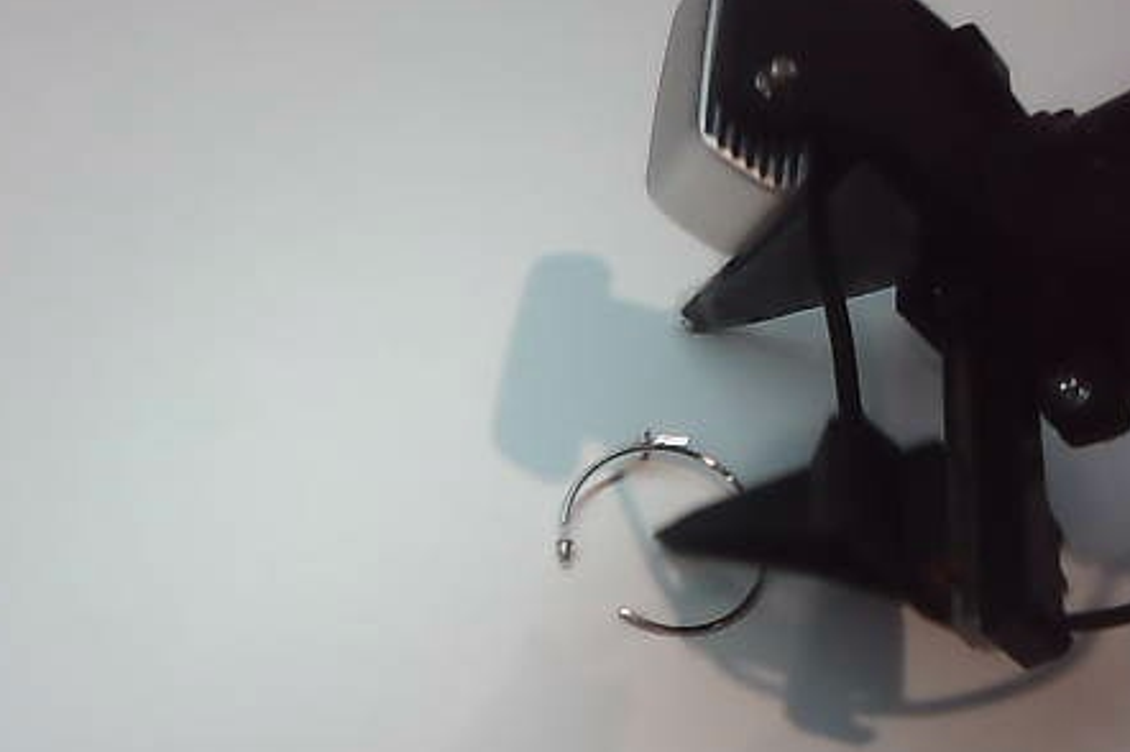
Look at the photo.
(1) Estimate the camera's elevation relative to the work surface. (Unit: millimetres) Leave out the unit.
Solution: 265
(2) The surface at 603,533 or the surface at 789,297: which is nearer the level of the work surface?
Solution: surface at 603,533
